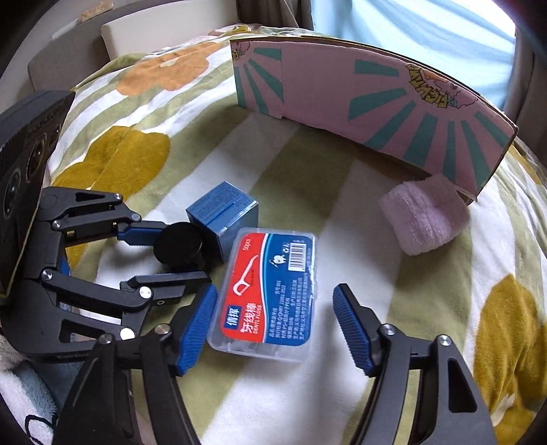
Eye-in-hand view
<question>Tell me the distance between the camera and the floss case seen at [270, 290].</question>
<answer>10.5 cm</answer>
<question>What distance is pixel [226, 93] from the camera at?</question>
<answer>27.5 cm</answer>
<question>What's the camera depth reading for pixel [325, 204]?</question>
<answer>16.6 cm</answer>
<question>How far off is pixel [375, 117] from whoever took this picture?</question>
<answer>15.2 cm</answer>
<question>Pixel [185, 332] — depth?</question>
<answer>7.2 cm</answer>
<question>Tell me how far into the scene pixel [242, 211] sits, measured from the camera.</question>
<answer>13.1 cm</answer>
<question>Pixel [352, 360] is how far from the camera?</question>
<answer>9.8 cm</answer>
